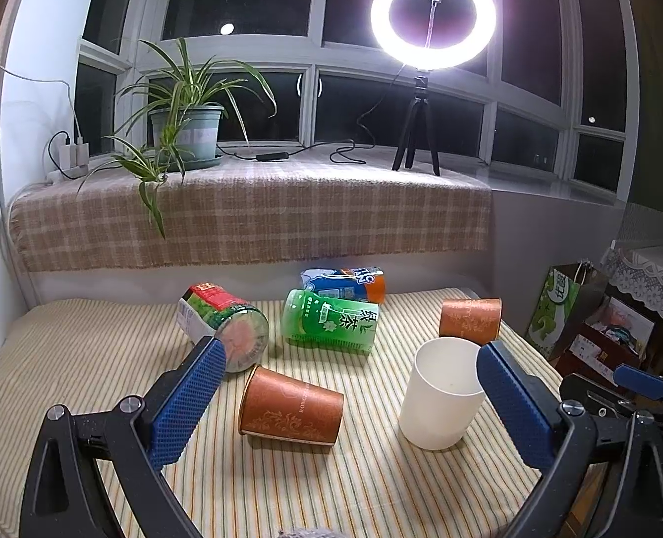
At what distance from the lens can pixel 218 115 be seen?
0.51m

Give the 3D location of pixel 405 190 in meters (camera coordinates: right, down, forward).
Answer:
(0.121, -0.129, 0.480)

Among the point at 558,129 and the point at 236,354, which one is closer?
the point at 236,354

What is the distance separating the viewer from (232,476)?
0.22 m

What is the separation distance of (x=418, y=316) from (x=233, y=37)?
114.9cm

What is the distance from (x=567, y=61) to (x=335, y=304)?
2.12 metres

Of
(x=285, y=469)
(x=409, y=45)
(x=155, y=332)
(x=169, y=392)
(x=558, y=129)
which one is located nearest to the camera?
(x=169, y=392)

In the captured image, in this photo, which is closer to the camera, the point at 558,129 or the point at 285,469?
the point at 285,469

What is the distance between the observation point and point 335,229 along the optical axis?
1.584 feet

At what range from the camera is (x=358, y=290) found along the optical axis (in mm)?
447

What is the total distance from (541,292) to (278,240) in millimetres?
720

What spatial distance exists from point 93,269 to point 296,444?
438 mm

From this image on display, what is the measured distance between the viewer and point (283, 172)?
45.8 centimetres

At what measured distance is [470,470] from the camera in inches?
8.78

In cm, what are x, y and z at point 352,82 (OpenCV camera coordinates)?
(7.8, -75.9, 107.7)

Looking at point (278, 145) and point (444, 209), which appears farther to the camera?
point (278, 145)

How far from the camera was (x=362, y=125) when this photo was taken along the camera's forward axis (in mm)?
1171

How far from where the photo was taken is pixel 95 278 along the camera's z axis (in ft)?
1.37

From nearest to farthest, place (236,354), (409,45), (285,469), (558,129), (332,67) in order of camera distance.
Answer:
1. (285,469)
2. (236,354)
3. (409,45)
4. (332,67)
5. (558,129)

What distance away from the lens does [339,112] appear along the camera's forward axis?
1.12 m

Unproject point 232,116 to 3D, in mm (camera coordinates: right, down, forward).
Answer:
(-396, -593, 1045)

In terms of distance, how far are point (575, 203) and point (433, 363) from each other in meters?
0.68

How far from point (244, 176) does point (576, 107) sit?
6.742 ft
